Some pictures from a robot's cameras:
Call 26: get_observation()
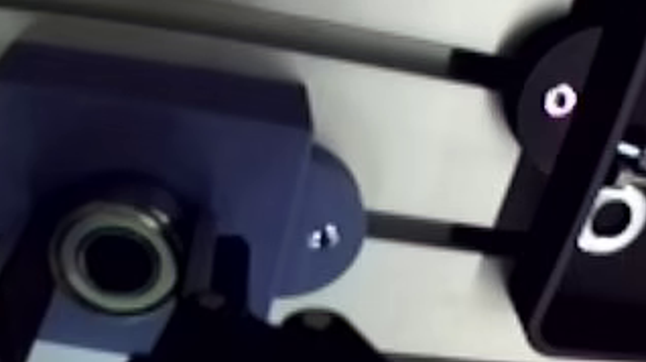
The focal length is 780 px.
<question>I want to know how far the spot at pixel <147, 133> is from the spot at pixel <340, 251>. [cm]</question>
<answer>6.4 centimetres or so.</answer>
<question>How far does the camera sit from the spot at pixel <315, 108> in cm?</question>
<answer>Depth: 19.8 centimetres.</answer>
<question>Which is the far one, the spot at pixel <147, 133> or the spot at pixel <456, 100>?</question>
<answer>Probably the spot at pixel <456, 100>.</answer>
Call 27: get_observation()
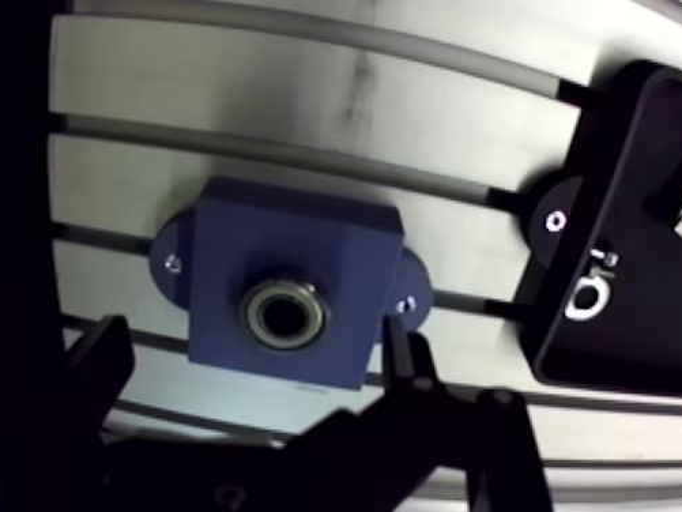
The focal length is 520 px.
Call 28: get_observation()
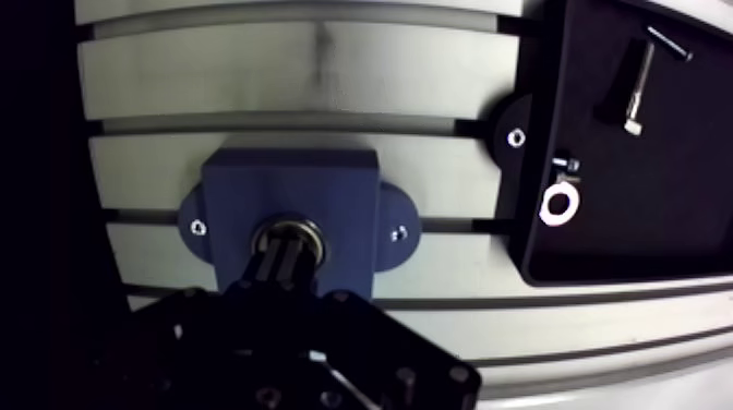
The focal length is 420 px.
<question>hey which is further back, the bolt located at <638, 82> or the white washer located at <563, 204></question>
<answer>The white washer.</answer>
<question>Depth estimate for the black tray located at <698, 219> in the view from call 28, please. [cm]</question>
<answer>20.3 centimetres from the camera.</answer>
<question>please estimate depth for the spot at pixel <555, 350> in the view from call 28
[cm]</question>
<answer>That's 24.9 centimetres.</answer>
